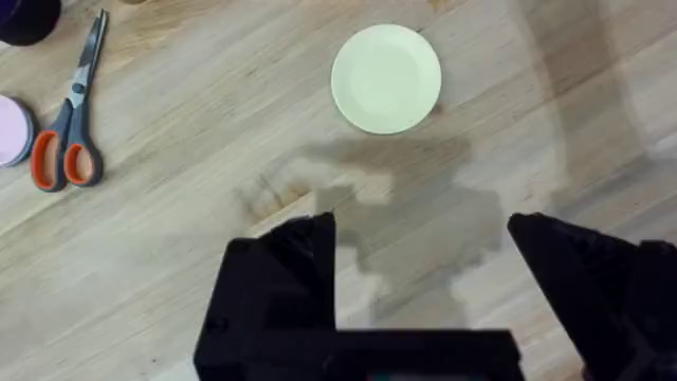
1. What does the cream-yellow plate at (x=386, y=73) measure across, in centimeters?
11.4
